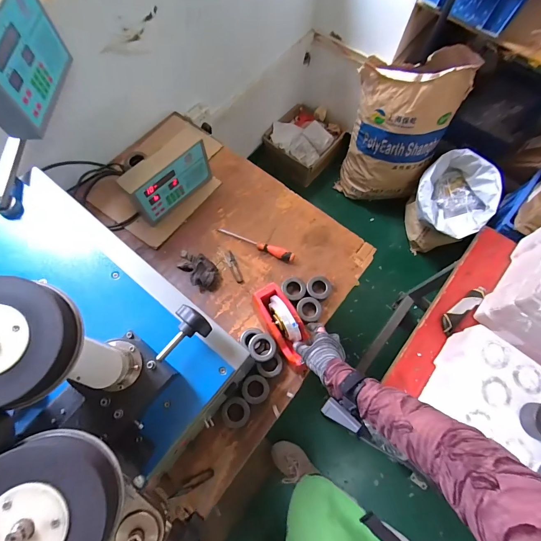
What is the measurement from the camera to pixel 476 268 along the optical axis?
0.80m

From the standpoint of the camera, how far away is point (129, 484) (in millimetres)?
376

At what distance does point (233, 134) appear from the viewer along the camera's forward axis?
127.4cm

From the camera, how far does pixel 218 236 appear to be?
840 mm

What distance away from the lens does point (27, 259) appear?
0.55 m

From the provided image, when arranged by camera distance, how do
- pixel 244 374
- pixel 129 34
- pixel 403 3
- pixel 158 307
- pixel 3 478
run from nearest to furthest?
1. pixel 3 478
2. pixel 158 307
3. pixel 244 374
4. pixel 129 34
5. pixel 403 3

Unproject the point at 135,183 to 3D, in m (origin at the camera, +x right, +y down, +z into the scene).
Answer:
(-0.315, -0.202, 0.714)

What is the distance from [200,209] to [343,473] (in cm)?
112.7

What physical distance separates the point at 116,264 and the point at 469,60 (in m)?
1.39

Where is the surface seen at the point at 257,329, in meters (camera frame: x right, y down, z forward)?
(-0.031, 0.140, 0.730)

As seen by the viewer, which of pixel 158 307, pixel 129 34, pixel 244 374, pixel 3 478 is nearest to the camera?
pixel 3 478

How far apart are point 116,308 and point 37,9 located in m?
0.55

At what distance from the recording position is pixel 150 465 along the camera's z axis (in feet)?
1.58

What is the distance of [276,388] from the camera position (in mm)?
706

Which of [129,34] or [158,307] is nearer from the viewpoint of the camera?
[158,307]

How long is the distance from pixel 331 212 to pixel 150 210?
1082 millimetres

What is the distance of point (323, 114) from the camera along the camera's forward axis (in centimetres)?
158.4

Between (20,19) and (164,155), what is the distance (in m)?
0.31

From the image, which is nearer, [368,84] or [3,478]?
[3,478]

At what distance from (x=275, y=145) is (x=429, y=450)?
1429 mm

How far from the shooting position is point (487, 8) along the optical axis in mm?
924

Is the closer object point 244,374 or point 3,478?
point 3,478

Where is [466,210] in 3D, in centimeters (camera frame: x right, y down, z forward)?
(85.5, -26.1, 133.3)
